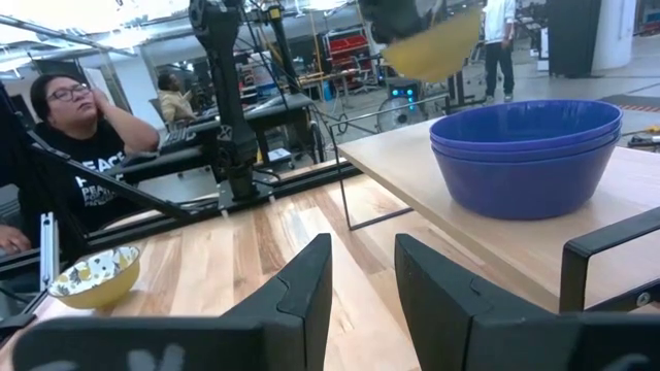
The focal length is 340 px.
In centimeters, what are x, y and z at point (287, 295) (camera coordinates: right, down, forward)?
(-0.9, 2.1, 6.6)

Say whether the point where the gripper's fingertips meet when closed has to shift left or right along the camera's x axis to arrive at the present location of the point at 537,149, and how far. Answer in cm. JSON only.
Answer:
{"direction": "right", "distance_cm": 10.7}

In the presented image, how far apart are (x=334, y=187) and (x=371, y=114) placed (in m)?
3.75

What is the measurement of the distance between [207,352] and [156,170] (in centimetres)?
136.1

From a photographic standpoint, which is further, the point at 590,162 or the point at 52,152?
the point at 52,152

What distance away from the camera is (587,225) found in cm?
20.5

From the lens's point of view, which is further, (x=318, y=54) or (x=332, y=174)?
(x=318, y=54)

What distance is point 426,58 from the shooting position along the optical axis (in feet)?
1.27

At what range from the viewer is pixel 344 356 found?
1.099 ft

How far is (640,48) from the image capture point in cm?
484.6

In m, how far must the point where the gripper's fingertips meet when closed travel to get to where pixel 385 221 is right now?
0.48

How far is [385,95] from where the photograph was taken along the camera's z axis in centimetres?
446.8

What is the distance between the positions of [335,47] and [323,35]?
0.691 ft

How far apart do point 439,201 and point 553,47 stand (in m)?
5.44

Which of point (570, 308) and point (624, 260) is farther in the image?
point (624, 260)

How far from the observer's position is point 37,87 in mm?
1252

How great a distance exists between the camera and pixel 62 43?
3777 mm

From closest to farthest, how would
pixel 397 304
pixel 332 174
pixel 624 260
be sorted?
pixel 624 260
pixel 397 304
pixel 332 174

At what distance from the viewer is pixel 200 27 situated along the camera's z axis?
58.4 cm

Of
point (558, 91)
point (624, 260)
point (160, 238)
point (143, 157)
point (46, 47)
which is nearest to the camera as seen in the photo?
point (624, 260)

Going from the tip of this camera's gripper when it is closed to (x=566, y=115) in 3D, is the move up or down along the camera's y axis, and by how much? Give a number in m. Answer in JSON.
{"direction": "up", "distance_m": 0.075}

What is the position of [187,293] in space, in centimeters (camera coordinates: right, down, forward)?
(-21.6, 15.8, 49.9)

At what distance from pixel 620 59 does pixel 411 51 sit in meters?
5.60

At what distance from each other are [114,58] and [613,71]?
635.4 cm

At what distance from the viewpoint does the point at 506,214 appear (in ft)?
0.73

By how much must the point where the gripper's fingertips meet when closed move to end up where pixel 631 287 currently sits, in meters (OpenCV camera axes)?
(0.132, 0.029, 0.048)

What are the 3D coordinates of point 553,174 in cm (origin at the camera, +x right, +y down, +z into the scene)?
(13.1, -0.8, 19.5)
